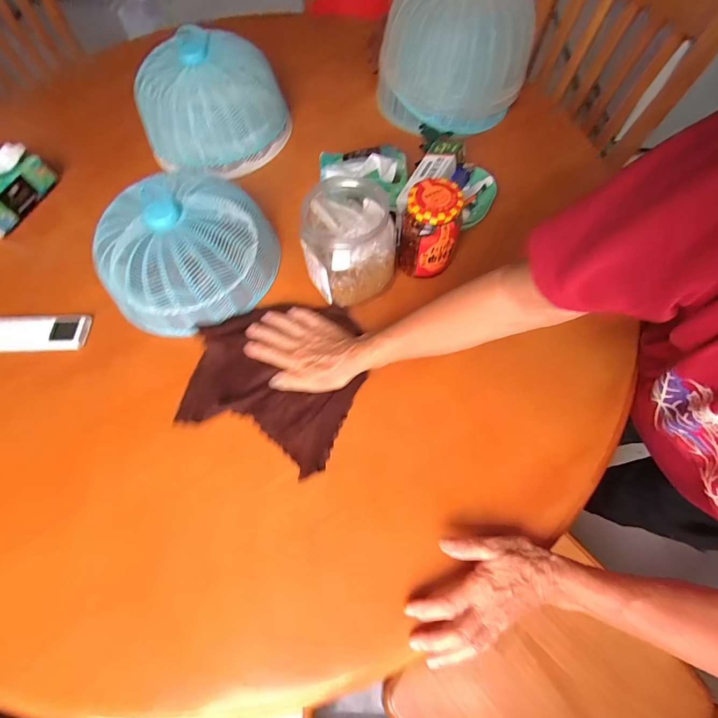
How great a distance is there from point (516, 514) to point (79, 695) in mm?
459

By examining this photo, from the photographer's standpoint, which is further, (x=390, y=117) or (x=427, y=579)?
(x=390, y=117)

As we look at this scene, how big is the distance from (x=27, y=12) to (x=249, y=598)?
5.072ft

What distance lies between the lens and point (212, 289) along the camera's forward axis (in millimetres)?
475

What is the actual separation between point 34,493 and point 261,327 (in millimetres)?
324

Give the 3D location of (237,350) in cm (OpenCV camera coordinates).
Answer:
(-15.9, -1.1, 49.1)

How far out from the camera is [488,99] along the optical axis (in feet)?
2.000

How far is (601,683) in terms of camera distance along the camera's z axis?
595 mm

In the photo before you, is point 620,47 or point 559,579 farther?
point 620,47

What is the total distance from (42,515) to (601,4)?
1.294 metres

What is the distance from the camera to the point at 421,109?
2.067 feet

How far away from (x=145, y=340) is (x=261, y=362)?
0.544 ft

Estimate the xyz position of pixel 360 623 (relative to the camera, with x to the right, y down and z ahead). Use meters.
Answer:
(0.002, 0.264, 0.375)

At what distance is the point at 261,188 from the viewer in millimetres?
609

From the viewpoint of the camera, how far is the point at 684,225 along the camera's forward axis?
0.172 m

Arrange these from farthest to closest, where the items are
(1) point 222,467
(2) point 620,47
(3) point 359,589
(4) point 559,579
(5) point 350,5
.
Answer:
1. (5) point 350,5
2. (2) point 620,47
3. (1) point 222,467
4. (3) point 359,589
5. (4) point 559,579

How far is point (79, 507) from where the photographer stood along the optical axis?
43.4cm

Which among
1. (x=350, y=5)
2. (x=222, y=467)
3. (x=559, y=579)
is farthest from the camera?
(x=350, y=5)

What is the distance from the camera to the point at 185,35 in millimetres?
571

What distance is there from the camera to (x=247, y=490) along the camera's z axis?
1.419 ft

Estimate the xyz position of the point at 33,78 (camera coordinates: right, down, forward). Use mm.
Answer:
(-988, -850, 1142)

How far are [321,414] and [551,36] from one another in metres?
0.971

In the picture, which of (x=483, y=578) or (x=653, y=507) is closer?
(x=483, y=578)
